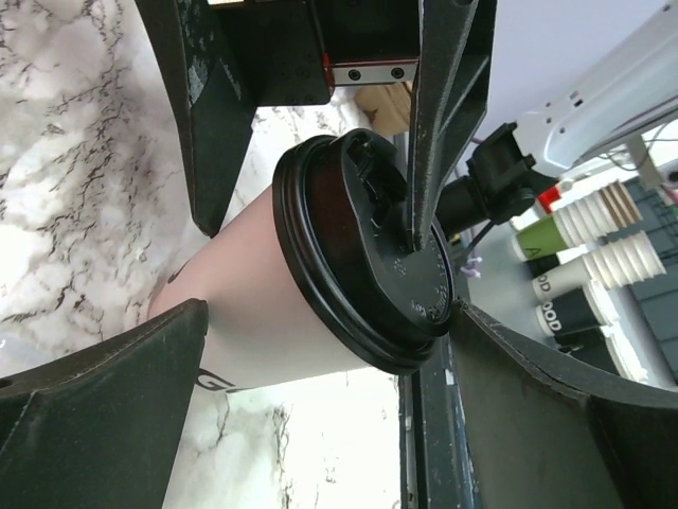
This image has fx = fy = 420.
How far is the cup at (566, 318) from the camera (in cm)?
73.2
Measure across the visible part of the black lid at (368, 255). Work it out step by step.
True span ≈ 8.3 cm
Endpoints: (304, 143), (427, 358)
Span in pixels = √((427 - 304)² + (358 - 143)²) = 248 px
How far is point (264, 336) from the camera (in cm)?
14.3
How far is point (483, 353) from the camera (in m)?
0.11
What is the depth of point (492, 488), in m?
0.10
